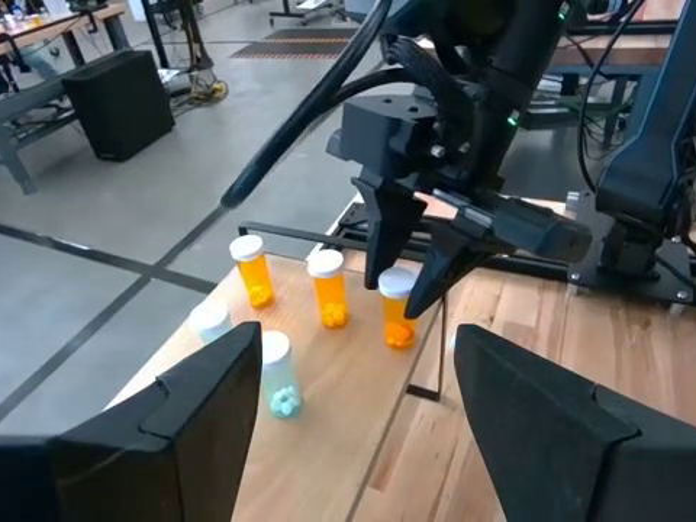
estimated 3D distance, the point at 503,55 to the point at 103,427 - 28.8 cm
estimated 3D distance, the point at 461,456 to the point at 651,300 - 30.3 cm
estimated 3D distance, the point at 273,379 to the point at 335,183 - 238.0 cm
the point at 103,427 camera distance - 5.9 cm
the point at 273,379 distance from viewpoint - 28.9 cm
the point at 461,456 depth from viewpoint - 43.3 cm
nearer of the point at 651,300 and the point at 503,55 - The point at 503,55
